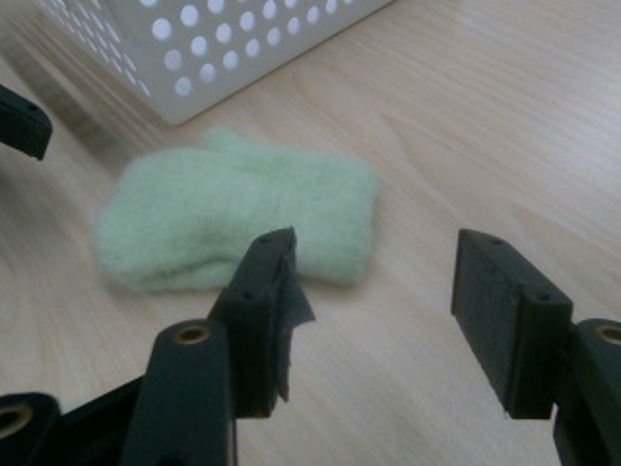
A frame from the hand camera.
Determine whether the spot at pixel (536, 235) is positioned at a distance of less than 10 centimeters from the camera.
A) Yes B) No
B)
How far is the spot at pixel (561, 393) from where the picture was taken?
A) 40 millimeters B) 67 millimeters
B)
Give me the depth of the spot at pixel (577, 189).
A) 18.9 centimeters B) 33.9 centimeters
A)
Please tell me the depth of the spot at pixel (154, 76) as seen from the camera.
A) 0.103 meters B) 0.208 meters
B)
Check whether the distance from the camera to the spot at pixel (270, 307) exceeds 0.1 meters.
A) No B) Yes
A)
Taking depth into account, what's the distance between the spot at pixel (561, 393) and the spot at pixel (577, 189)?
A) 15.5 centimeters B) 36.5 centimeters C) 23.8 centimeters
A)
